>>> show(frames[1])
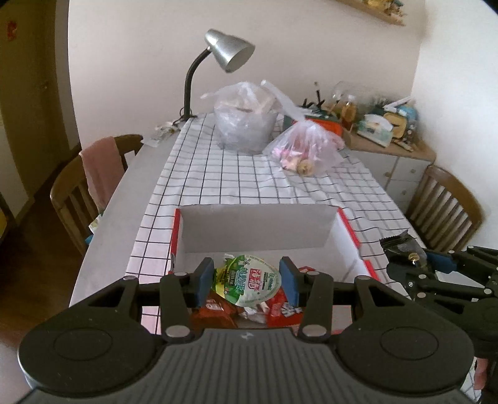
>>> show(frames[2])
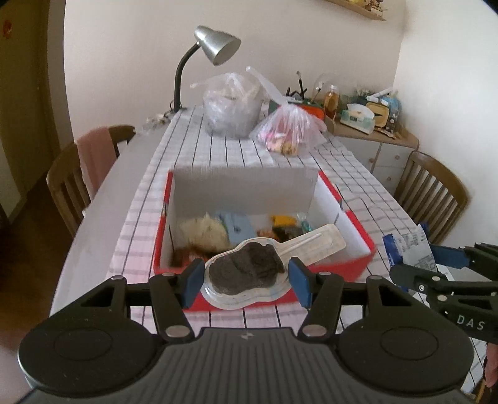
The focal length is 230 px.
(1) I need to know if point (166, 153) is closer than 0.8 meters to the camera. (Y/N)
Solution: Y
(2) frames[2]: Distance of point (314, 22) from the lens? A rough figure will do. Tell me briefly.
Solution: Maybe 0.82 meters.
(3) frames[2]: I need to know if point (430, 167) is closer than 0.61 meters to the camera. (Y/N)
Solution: N
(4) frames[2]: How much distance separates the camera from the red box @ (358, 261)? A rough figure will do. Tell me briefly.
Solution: Roughly 0.26 meters from the viewpoint.
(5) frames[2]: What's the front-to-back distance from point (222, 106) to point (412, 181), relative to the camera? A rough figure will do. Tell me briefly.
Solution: by 0.30 meters
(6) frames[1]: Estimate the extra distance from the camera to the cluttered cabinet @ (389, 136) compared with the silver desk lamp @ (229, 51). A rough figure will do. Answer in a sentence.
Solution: The cluttered cabinet @ (389, 136) sits 0.26 meters further back.
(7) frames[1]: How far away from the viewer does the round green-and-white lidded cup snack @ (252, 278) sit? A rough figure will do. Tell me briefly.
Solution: Around 0.12 meters.
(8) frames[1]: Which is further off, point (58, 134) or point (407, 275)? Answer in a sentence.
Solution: It's point (58, 134).
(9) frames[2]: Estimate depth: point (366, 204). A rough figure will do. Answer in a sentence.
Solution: Its depth is about 0.53 meters.
